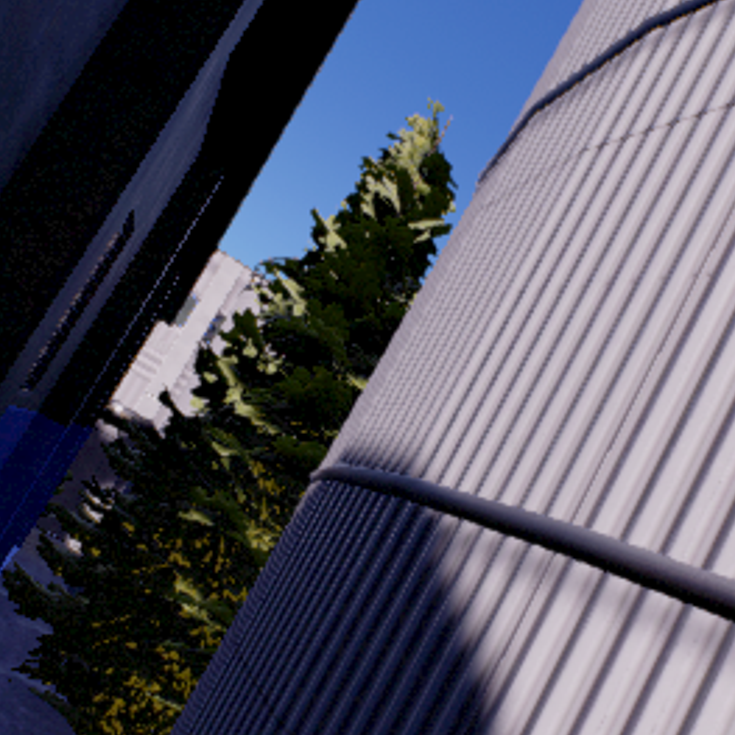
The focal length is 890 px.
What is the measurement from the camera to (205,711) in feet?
18.7

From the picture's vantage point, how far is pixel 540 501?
12.1 ft

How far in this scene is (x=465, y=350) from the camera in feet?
16.7

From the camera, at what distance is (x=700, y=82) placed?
15.0 feet

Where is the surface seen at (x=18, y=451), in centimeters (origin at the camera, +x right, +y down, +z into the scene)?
(-546, 140, 1413)

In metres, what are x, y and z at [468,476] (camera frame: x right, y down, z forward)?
(0.49, 0.55, 4.27)

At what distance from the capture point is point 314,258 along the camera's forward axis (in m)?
20.2

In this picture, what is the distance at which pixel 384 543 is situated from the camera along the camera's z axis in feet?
15.0

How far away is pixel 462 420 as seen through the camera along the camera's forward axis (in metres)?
4.62

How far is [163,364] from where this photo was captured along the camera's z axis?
41647mm

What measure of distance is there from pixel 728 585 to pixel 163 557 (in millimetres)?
14653

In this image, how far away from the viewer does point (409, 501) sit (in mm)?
4601

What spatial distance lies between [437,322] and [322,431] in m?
12.2

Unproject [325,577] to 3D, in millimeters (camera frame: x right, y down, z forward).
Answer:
(-234, 1223, 5037)

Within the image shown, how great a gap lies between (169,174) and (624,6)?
25.5 ft
